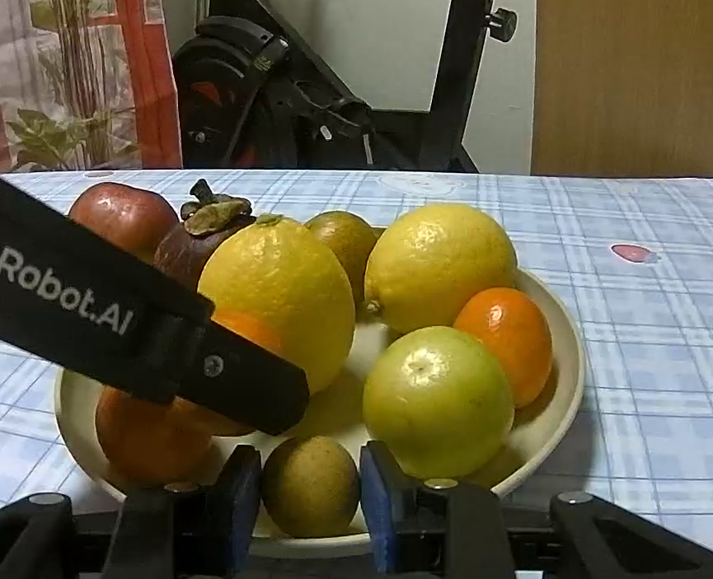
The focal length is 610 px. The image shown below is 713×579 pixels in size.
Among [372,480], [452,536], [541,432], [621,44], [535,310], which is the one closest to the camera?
[452,536]

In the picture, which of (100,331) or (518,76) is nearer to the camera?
(100,331)

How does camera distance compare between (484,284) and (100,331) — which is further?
(484,284)

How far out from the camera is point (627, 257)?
0.35 metres

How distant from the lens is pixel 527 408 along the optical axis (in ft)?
0.71

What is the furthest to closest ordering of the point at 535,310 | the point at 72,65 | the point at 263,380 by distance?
the point at 72,65
the point at 535,310
the point at 263,380

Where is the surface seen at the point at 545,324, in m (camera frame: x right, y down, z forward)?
(0.070, 0.013, 0.223)

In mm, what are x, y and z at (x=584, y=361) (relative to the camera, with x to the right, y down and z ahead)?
(83, 26, 212)

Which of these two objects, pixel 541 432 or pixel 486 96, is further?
pixel 486 96

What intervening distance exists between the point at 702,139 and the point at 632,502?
0.45 metres

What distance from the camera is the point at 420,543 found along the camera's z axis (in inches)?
3.62

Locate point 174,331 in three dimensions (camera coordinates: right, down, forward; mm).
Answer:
(-31, 7, 104)

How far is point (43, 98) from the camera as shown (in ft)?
3.38

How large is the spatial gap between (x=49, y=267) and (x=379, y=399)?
117 mm

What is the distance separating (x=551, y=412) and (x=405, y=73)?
4.245ft

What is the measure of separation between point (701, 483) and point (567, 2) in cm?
48.6

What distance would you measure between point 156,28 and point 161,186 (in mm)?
870

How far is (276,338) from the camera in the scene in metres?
0.20

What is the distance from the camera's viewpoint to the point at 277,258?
0.21 meters

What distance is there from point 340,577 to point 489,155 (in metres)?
1.26

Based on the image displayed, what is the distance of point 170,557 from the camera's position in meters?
0.07

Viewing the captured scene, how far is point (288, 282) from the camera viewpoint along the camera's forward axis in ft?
0.67

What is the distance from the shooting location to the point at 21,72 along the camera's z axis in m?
0.98
